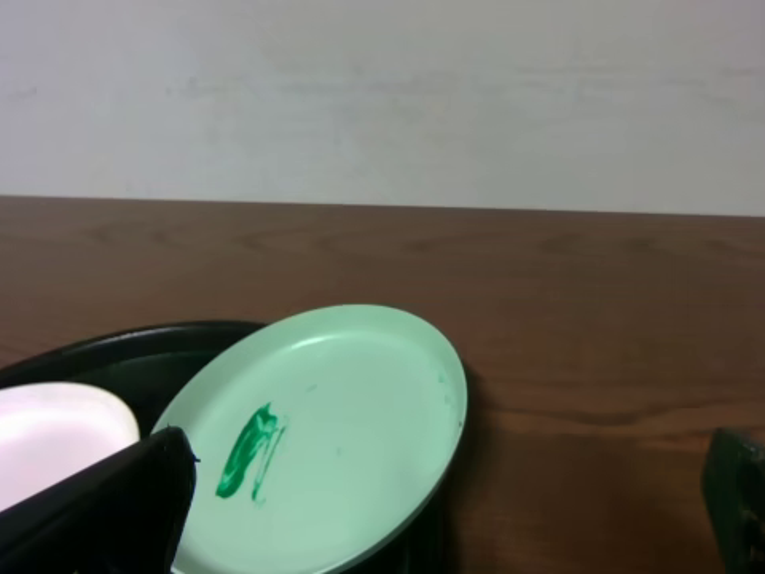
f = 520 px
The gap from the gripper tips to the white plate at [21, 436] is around 35.3 cm.
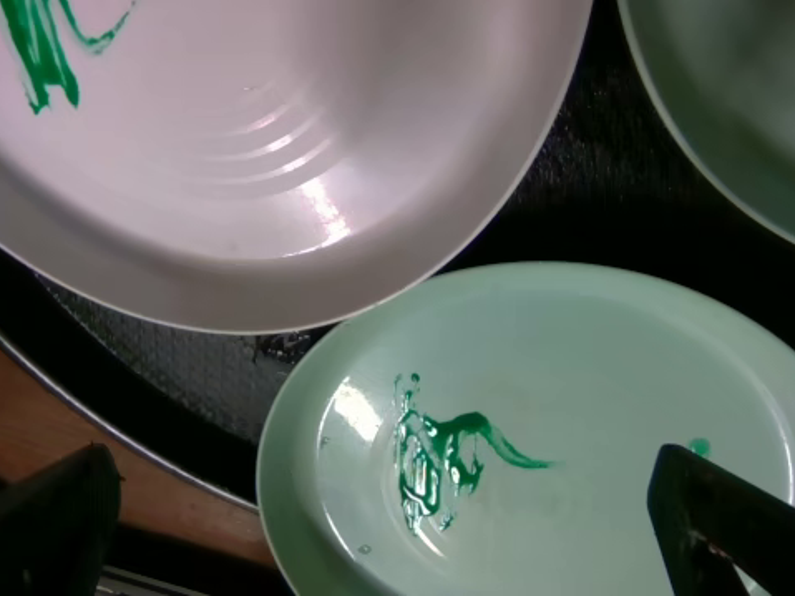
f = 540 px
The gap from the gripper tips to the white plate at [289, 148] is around 9.8 cm.
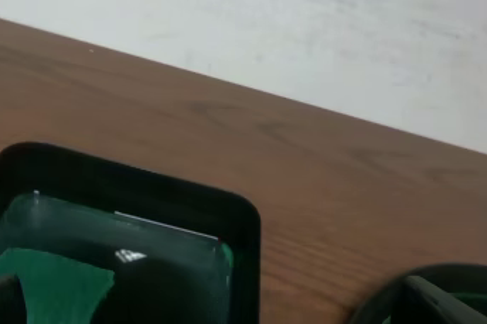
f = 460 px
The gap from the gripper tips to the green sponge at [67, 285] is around 20.7 cm.
